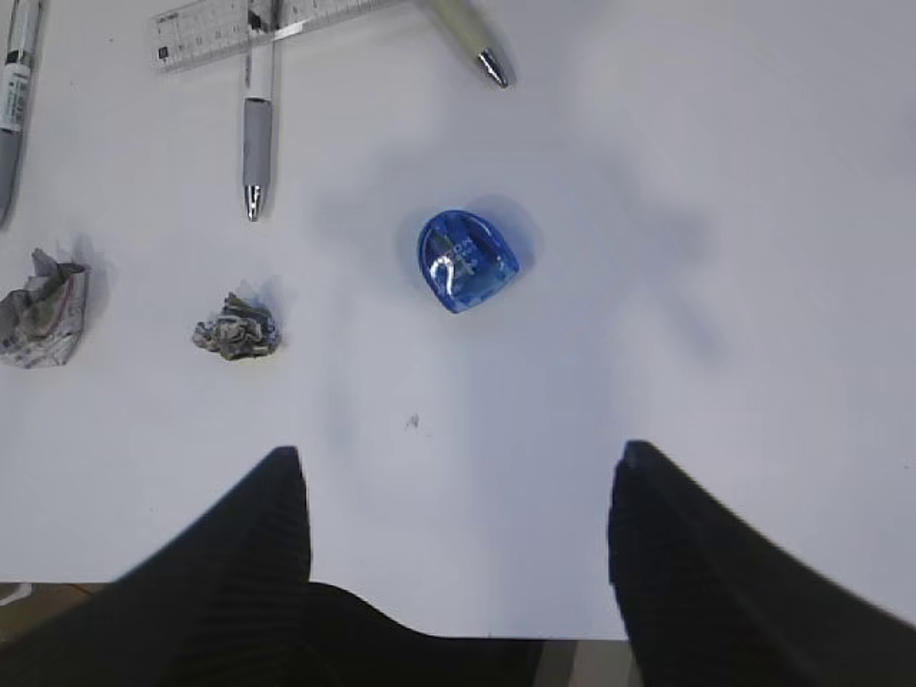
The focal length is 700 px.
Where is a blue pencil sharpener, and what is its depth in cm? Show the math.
Pixel: (465, 258)
Edges: (435, 216), (489, 297)
Size in the image = √((489 − 435)² + (297 − 216)²) = 97 px
Actual size ≈ 4.1 cm
Distance from the camera = focal length × actual size / size in the image = 700 × 4.1 / 97 = 29.6 cm
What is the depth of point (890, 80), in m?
0.264
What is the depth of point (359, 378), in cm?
32.5
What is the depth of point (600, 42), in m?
0.291
